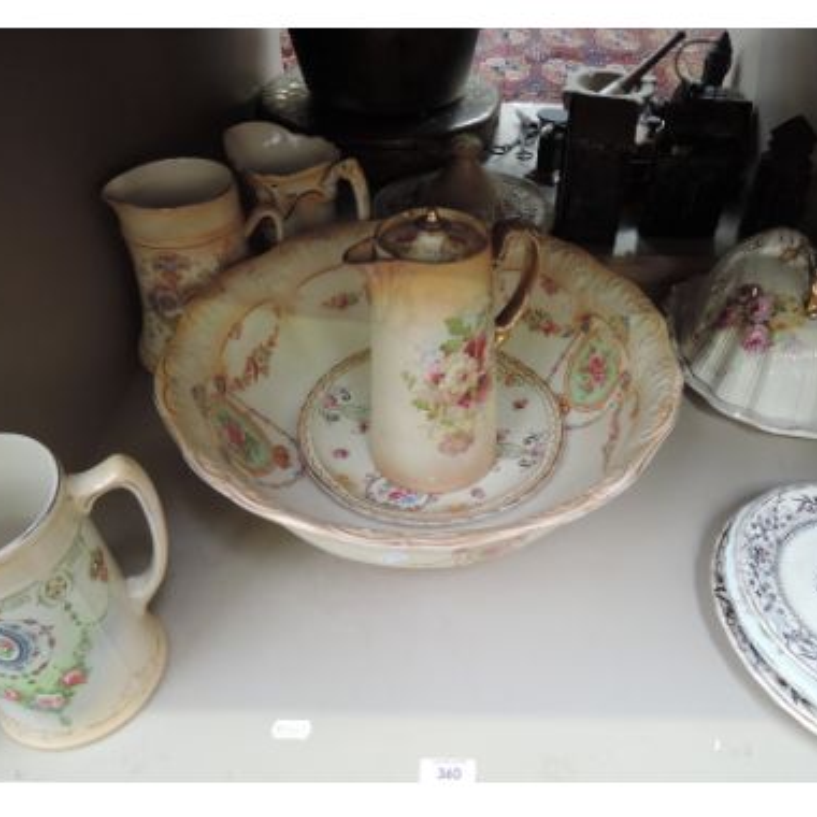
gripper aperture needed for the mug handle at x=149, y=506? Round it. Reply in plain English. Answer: Somewhere near 2 in.
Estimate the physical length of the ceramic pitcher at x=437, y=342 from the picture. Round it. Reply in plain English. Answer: I'd say 8 in.
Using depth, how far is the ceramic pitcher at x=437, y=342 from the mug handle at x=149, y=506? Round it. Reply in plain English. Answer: 9 in or so.
